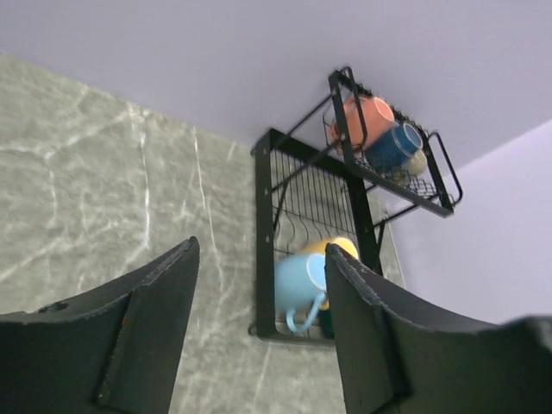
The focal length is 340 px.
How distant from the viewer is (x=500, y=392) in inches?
1.60

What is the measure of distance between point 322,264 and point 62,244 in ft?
1.172

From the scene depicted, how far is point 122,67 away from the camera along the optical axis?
21.25 inches

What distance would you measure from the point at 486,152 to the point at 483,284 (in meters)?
0.313

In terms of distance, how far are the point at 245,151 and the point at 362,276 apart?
0.635 metres

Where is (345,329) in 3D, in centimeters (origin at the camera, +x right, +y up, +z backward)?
(2.3, -4.0, -11.0)

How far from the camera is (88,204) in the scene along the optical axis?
0.474 metres

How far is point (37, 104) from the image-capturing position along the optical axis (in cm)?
49.3

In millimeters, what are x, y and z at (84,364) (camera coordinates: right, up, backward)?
(-35, -29, -61)

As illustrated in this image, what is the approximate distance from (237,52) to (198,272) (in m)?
0.355

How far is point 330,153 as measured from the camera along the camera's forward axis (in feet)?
2.553

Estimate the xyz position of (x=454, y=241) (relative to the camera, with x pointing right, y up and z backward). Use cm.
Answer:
(44.1, -8.0, -82.4)

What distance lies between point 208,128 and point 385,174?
35.0 cm

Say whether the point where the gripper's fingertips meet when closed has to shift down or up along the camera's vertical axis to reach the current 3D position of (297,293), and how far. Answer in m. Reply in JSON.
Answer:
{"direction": "down", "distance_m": 0.109}

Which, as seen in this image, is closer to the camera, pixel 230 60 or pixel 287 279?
pixel 287 279

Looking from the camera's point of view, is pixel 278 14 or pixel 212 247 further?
pixel 212 247

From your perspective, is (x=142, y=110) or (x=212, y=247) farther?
(x=142, y=110)

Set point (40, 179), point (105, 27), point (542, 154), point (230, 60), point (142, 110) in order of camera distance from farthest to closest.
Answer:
point (542, 154) > point (142, 110) > point (230, 60) > point (105, 27) > point (40, 179)

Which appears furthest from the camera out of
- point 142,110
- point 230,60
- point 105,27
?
point 142,110

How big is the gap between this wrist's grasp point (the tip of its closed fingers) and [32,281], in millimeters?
380

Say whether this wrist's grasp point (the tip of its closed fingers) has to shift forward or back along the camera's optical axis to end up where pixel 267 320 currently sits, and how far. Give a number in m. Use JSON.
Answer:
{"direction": "forward", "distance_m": 0.354}

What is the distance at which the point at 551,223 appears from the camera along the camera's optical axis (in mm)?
673

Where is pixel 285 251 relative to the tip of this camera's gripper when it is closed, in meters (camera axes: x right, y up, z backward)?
(0.027, -0.065, -0.510)

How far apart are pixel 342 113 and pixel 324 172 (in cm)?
32.8

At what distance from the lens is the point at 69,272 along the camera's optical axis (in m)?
0.423

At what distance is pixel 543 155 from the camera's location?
71.0cm

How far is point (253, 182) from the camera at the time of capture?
0.689 m
